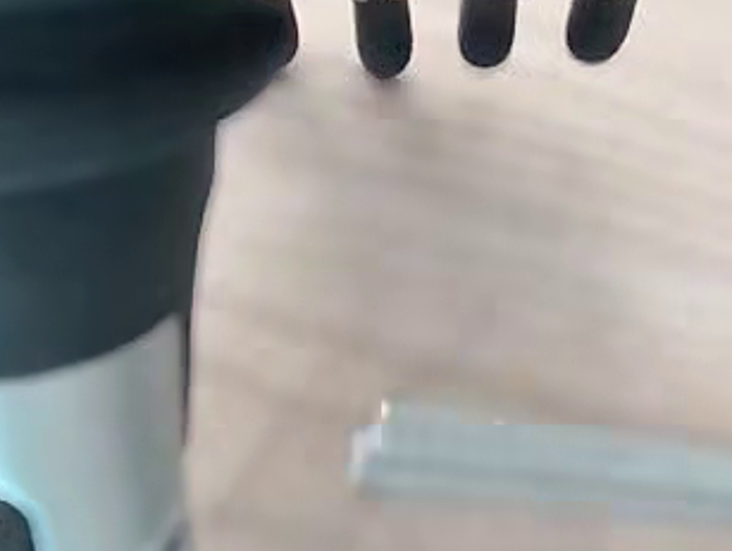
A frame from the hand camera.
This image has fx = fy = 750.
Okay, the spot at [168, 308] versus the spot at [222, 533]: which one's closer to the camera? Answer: Pretty sure it's the spot at [168, 308].
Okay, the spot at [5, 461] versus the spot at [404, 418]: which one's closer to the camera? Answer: Pretty sure it's the spot at [5, 461].
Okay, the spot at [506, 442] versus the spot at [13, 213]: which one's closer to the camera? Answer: Pretty sure it's the spot at [13, 213].
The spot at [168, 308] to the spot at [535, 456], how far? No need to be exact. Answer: About 11 cm.
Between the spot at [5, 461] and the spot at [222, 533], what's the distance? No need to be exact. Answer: Around 8 cm.
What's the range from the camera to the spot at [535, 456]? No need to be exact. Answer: 17 cm from the camera.
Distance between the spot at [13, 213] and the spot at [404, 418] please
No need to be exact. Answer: Straight line: 11 cm.
